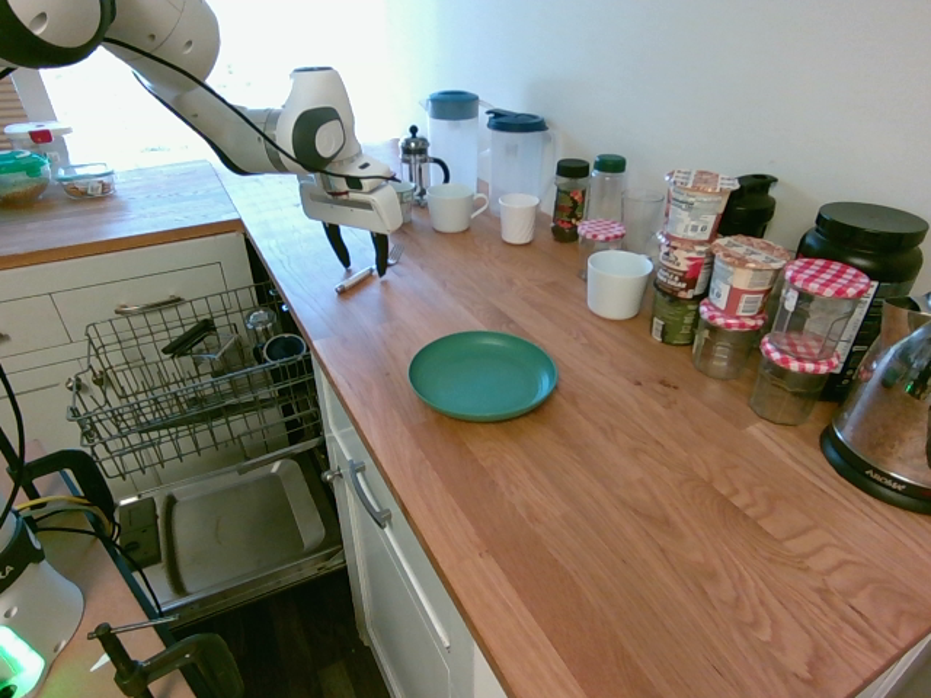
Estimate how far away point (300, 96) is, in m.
0.789
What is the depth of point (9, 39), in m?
0.405
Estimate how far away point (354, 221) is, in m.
0.957
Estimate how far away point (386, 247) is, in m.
0.990
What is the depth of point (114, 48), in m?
0.554
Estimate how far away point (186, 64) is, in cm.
58.7
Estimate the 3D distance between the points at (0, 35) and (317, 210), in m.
0.594
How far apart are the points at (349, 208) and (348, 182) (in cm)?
6.6
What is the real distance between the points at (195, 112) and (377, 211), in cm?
28.6
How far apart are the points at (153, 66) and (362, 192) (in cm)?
35.5
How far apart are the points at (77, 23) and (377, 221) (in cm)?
52.3
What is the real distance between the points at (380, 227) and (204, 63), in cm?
37.2
